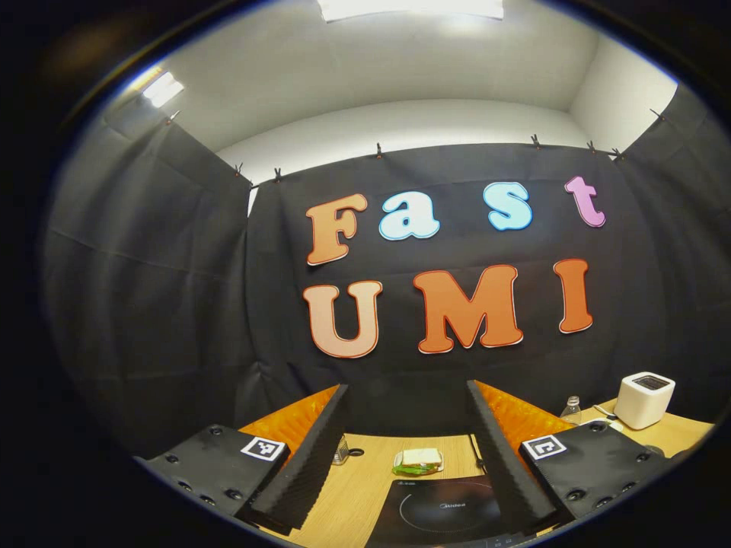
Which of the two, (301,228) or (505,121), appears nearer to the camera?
(301,228)

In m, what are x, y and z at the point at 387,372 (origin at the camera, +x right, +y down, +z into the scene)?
(0.066, 0.392, 0.787)

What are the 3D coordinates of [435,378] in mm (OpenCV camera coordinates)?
(224, 404, 729)

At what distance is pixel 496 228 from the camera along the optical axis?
753mm

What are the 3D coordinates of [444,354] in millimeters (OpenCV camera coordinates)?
(254, 305, 736)

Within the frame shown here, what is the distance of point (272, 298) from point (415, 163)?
0.90 meters

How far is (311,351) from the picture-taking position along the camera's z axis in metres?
0.89

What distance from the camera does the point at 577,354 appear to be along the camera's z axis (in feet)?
1.78

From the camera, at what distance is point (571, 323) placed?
1.914 ft

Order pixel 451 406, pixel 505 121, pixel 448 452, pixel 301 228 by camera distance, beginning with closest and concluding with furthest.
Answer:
pixel 448 452, pixel 451 406, pixel 301 228, pixel 505 121

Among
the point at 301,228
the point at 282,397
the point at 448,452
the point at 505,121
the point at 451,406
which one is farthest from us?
the point at 505,121

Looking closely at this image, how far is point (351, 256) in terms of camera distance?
91.9 centimetres

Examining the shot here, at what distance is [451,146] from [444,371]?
1074 mm

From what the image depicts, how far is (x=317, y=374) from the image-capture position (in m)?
0.87

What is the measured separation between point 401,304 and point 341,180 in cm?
70.8

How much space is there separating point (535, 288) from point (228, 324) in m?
1.12

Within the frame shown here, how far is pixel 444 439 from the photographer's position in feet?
2.01

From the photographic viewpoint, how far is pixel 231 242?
97.7 cm

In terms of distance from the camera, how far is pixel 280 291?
0.99 metres

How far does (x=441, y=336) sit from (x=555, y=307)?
0.41 meters

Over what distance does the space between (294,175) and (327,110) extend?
1.90 m

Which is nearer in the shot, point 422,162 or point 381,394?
point 381,394
